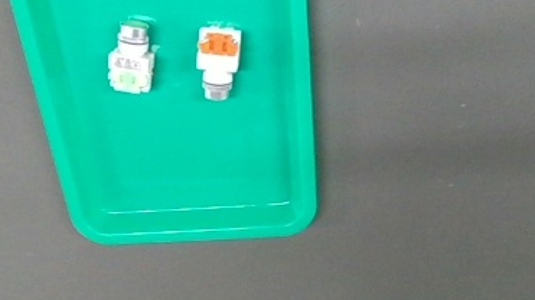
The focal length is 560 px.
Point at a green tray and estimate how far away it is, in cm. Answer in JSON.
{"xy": [165, 163], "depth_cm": 60.1}
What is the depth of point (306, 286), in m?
0.66
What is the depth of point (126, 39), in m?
0.52
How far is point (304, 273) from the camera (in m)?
0.65
